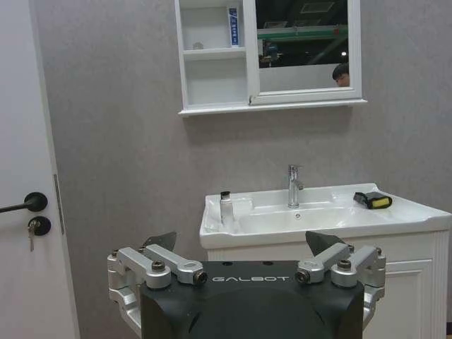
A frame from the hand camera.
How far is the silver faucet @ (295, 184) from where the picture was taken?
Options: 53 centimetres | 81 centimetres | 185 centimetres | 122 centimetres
122 centimetres
